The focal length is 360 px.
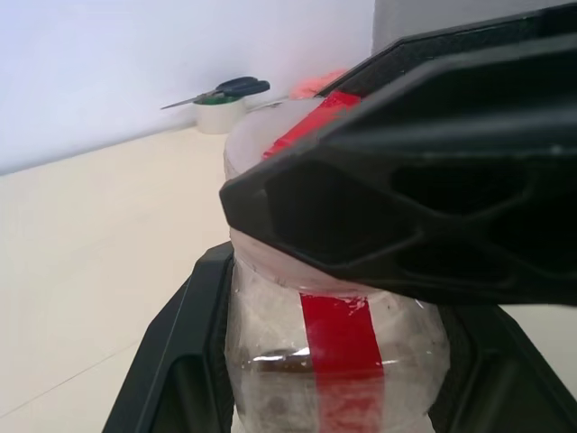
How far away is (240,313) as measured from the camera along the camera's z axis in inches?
2.62

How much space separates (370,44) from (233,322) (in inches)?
32.12

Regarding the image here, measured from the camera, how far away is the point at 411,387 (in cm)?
6.2

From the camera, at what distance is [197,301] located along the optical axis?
2.61 inches

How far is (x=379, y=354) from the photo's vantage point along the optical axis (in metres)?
0.059

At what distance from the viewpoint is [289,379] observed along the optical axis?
0.060 meters

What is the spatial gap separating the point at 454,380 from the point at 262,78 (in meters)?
0.643

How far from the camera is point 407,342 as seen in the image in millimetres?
61

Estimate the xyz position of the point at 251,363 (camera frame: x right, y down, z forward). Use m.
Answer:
(-0.006, 0.025, 0.061)

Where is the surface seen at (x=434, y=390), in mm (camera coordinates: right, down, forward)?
(26, 31, 63)

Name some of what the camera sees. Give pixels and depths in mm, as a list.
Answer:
- bottle [334,353]: 59 mm
- drink [288,365]: 59 mm

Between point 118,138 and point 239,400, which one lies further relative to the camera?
point 118,138

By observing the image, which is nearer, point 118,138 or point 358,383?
point 358,383

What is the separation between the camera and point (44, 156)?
0.487 metres

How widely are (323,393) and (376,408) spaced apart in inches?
0.41

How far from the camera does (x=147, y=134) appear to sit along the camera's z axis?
0.560m
